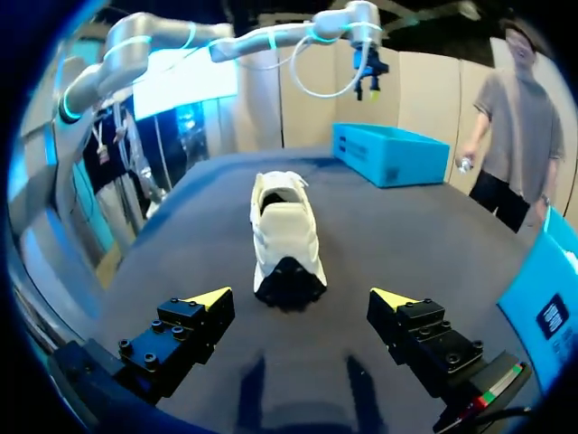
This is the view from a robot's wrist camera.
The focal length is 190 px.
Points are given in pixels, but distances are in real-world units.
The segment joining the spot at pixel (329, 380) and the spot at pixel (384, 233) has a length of 26.0cm.
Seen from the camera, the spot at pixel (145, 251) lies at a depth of 29.2cm.
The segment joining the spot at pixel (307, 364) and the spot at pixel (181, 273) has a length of 23.0cm.
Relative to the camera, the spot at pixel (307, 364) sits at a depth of 15.1cm.
